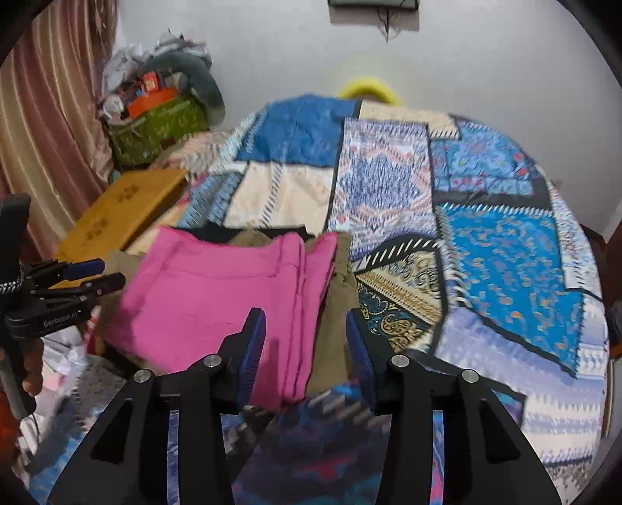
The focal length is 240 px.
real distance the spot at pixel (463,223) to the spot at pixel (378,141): 0.236 m.
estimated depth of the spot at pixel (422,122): 0.383 m.
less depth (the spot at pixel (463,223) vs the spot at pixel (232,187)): The spot at pixel (463,223).
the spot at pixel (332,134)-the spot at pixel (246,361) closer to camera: The spot at pixel (246,361).
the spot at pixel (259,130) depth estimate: 0.449 m.
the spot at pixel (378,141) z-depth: 0.400 m.
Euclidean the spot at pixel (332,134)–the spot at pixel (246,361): 0.438 m.
